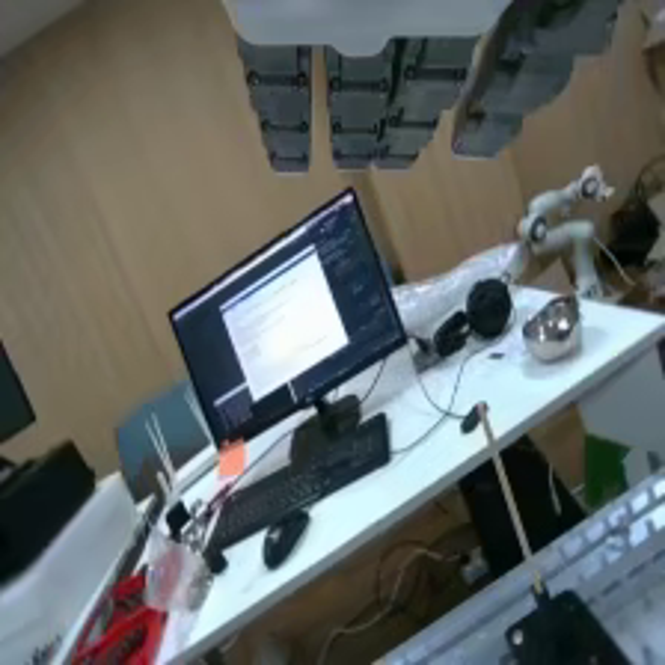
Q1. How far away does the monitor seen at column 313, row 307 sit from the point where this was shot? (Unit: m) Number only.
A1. 1.04

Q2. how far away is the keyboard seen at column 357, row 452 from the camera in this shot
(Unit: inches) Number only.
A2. 35

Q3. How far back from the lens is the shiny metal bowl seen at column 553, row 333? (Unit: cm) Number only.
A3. 78

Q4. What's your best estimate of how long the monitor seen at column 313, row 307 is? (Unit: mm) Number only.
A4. 543

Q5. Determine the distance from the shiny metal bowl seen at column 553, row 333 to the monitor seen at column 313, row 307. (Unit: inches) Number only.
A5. 21

